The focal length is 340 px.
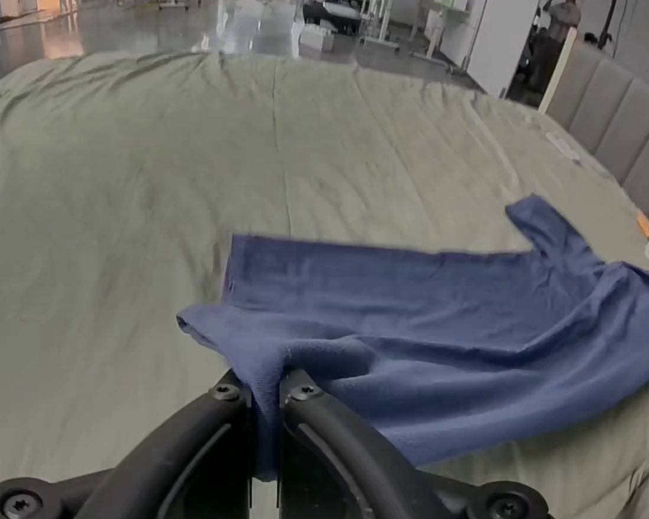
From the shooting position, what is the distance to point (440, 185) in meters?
0.538

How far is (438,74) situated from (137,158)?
343.3 cm

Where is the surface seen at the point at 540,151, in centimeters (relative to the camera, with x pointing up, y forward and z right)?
(27.5, 79.3, 61.4)

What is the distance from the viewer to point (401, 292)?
0.369 meters

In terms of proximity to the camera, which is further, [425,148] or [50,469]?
[425,148]

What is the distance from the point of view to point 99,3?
3810 mm

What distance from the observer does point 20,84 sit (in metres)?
0.543

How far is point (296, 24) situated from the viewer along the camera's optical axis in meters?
3.475

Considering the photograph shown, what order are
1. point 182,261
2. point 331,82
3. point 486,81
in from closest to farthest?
point 182,261
point 331,82
point 486,81

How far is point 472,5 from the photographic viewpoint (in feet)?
9.047

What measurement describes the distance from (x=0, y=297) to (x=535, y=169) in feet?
3.260

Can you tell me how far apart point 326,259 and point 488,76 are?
324.6 centimetres

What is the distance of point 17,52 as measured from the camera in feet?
7.044

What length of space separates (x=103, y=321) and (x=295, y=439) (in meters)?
0.266

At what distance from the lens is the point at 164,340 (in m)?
0.272

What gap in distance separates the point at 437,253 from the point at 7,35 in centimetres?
620.9

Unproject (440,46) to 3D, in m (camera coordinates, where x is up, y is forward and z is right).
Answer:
(2.658, 3.631, 1.618)

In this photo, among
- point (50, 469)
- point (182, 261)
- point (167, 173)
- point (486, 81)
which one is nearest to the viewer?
point (50, 469)

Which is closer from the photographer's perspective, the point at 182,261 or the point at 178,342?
the point at 178,342

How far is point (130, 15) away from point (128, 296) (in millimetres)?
5246

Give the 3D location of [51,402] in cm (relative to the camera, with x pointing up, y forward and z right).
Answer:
(-12.9, 20.2, -21.9)

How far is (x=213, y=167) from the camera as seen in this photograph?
44.5cm
